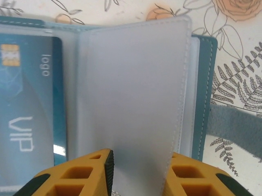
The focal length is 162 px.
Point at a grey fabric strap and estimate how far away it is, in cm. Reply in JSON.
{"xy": [237, 127], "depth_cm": 11.1}
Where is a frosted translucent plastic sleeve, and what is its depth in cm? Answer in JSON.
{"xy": [131, 90], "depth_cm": 7.4}
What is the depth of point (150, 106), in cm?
6.8
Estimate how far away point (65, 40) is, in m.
0.093
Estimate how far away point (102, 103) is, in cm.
9.0
